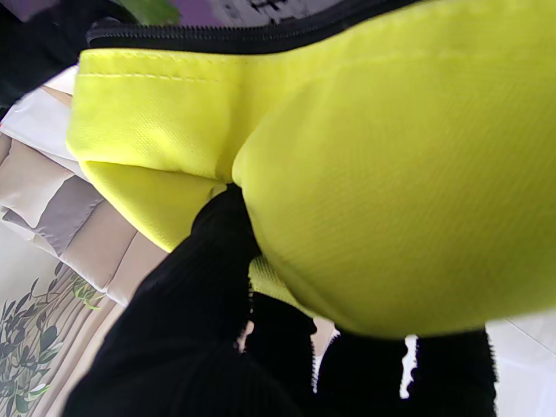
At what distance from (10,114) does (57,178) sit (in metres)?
0.28

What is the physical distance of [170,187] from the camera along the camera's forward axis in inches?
5.04

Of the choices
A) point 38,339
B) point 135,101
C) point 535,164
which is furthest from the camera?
point 38,339

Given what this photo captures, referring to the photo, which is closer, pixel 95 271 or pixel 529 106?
pixel 529 106

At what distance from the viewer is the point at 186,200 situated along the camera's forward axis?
0.13 m

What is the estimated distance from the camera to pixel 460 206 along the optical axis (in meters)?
0.07

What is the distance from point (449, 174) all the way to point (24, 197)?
3.499 ft

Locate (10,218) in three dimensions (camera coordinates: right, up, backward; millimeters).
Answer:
(-714, -26, -846)

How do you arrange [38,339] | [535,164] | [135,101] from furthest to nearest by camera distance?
[38,339]
[135,101]
[535,164]

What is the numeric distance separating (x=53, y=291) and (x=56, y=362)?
16.6cm

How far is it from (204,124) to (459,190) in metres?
0.08

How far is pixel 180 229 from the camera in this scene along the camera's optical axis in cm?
12.6

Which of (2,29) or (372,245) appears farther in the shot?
(2,29)

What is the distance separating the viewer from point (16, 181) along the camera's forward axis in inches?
34.70

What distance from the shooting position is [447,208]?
71 mm

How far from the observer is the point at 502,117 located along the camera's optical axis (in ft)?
0.22

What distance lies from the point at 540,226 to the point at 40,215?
101.8 centimetres

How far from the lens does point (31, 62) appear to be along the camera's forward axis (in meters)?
0.14

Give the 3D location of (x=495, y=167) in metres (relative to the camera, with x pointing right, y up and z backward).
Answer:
(0.047, 0.009, -0.068)

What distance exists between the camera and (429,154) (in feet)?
0.24

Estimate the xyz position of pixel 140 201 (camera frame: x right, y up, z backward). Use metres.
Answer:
(-0.055, 0.003, -0.127)

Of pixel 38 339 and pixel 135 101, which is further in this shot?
pixel 38 339
